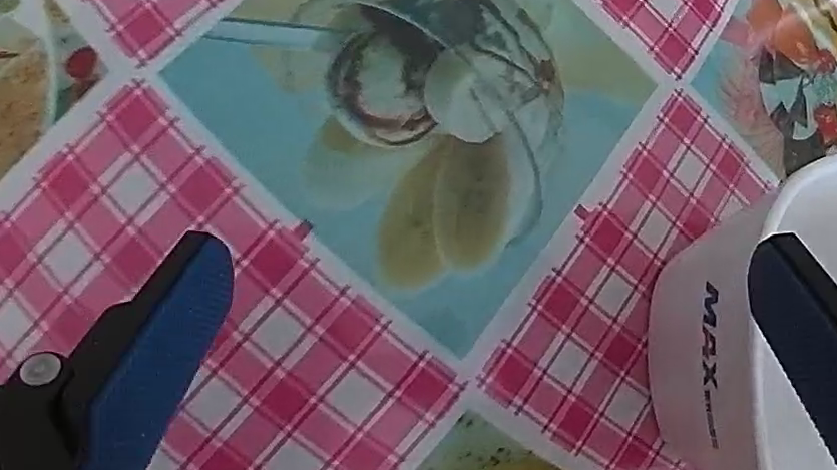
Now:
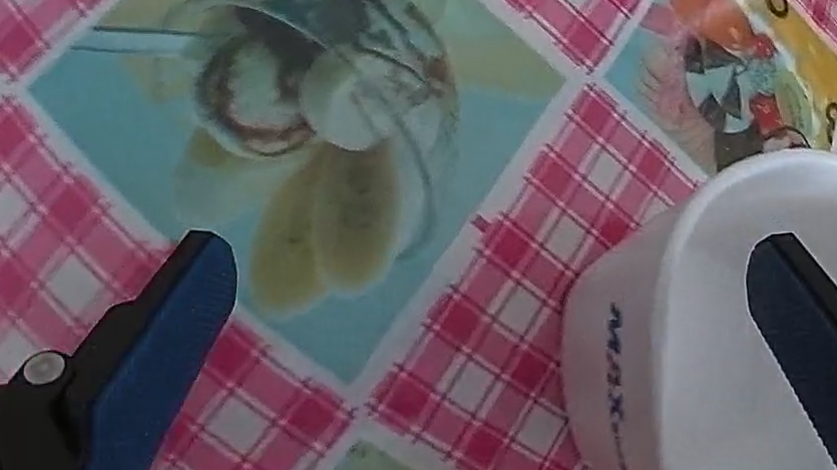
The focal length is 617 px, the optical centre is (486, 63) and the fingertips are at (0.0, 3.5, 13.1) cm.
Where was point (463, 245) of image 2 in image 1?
[567, 232]
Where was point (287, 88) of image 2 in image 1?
[411, 83]
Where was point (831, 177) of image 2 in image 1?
out of view
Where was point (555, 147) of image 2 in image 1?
[647, 146]
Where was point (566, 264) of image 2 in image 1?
[655, 254]
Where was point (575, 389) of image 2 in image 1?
[659, 369]
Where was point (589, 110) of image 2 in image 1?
[677, 114]
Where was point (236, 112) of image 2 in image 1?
[364, 103]
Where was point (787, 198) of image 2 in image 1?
out of view
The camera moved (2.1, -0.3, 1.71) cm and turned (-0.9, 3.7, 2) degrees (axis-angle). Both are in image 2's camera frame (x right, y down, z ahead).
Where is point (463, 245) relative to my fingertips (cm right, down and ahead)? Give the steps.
Match in image 1: (567, 232)
Lens distortion: small
Without the rotation = (567, 232) rotated by (0.9, -3.7, -2) degrees = (532, 218)
Shift in x = 532 - 463 = 69 px
Pixels from centre = 532 - 486 = 46 px
Depth = (focal length × move right - pixels from centre × move ahead) / shift = (617 × 2.1 - 46 × 1.71) / 69 = (1295.7 - 78.66) / 69 = 1217.04 / 69 = 17.6 cm
Right of the camera ≈ -0.7 cm
Down from the camera ≈ 5.4 cm
Offset = (right, down, depth) - fingertips = (-0.7, 5.4, 17.6) - (0.0, 3.5, 13.1) = (-0.7, 1.9, 4.5) cm
Is that point where the fingertips would close? no
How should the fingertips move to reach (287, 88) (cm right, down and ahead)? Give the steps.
Match in image 1: (411, 83)
Lens distortion: too large to triangulate
Estimated depth ≈ 16.3 cm
Right of the camera ≈ -5.5 cm
Down from the camera ≈ 0.7 cm
Offset = (right, down, depth) - fingertips = (-5.5, 0.7, 16.3) - (0.0, 3.5, 13.1) = (-5.5, -2.8, 3.2) cm
Is that point where the fingertips would close? no
